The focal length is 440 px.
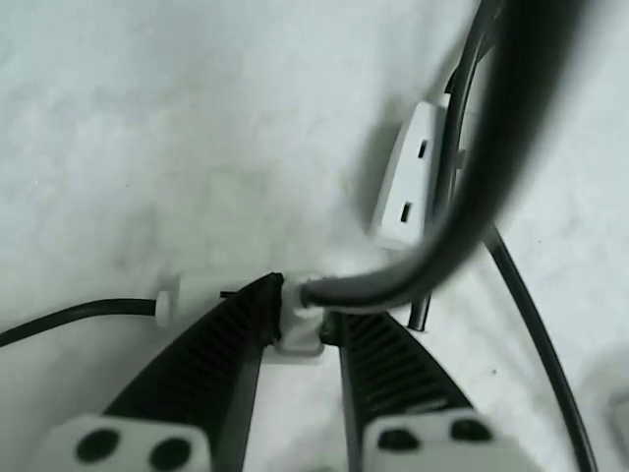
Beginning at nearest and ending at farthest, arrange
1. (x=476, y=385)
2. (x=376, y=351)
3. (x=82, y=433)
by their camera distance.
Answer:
(x=82, y=433)
(x=376, y=351)
(x=476, y=385)

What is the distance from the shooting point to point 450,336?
0.471ft

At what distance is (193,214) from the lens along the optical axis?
0.15m

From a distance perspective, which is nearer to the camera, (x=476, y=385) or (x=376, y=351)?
(x=376, y=351)

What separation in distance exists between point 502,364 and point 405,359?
0.06 metres

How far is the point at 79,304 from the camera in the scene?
14.7 cm

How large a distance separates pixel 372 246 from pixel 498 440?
0.08 m

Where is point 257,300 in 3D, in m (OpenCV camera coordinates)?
(-0.018, 0.018, 0.122)

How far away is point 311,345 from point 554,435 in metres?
0.08

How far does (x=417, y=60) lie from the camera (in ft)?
0.51

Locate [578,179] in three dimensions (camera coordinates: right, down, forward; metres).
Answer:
(0.085, -0.019, 0.148)

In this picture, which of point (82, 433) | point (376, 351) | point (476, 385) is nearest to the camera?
point (82, 433)

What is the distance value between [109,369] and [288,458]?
0.07 metres

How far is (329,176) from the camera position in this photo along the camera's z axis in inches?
5.91

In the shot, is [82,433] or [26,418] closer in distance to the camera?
[82,433]

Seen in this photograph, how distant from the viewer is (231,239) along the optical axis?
0.488ft

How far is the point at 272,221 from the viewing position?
5.86 inches

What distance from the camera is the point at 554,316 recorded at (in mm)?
144

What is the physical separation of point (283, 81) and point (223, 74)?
0.02 metres

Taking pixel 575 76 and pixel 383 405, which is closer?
pixel 383 405

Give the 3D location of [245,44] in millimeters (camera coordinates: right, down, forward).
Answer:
(-28, -67, 156)

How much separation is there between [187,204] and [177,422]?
85 mm

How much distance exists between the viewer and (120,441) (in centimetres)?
7.2
